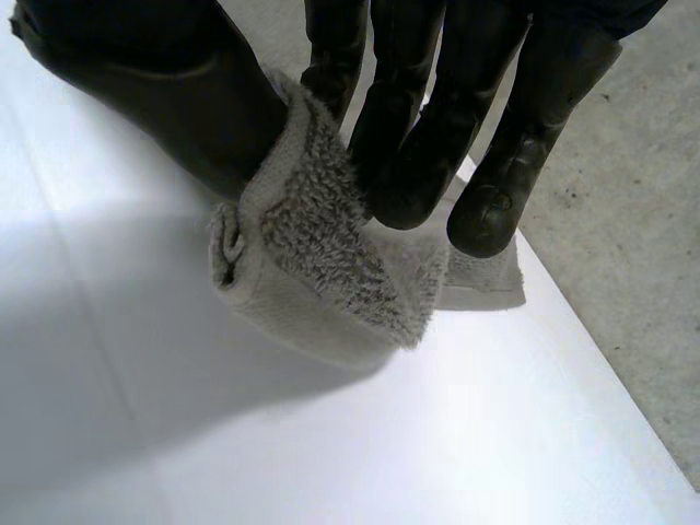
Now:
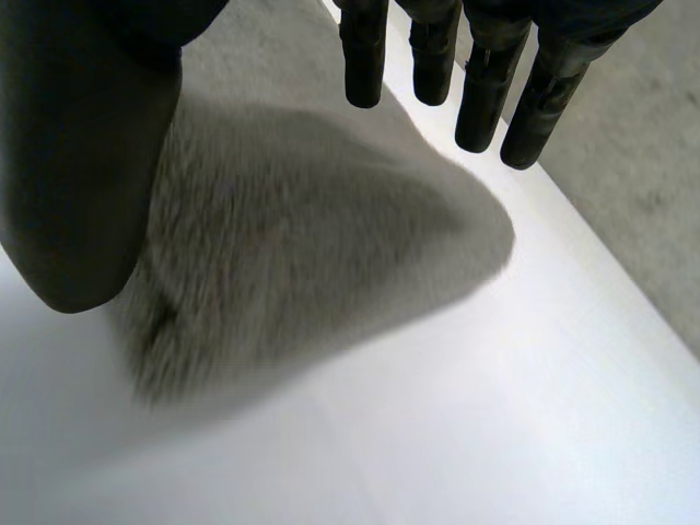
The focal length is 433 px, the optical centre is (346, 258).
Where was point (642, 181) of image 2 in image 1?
[561, 175]
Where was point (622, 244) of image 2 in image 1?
[541, 237]
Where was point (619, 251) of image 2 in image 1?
[538, 243]
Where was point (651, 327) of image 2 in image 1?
[558, 316]
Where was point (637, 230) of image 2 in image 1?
[554, 223]
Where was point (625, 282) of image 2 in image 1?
[539, 273]
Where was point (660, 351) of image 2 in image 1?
[562, 338]
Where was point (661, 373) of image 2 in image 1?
[558, 357]
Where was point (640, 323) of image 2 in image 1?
[547, 310]
